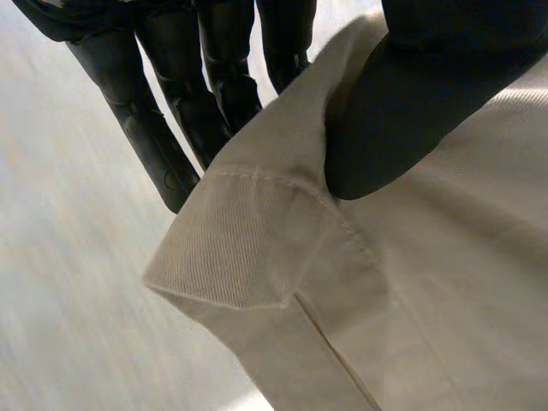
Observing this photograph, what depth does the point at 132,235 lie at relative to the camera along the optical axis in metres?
0.619

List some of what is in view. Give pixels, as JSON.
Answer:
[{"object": "waistband", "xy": [257, 249]}]

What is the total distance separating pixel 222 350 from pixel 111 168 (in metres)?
0.404

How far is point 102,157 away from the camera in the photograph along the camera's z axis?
617 mm

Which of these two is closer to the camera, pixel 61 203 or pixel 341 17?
pixel 61 203

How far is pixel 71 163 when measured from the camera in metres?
0.601

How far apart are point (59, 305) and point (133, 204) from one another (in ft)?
0.691

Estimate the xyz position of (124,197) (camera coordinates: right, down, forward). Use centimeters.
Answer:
(-27.9, -2.1, 62.2)

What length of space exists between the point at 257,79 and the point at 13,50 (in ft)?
1.466

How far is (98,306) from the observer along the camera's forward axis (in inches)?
23.23

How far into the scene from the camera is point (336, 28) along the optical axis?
2.642ft

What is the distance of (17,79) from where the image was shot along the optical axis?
0.589 m

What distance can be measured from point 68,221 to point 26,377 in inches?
10.31

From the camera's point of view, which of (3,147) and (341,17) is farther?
(341,17)

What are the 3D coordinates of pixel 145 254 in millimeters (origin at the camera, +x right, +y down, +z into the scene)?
(-239, 86, 623)

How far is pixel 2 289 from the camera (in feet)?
1.805

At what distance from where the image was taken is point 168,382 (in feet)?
2.006
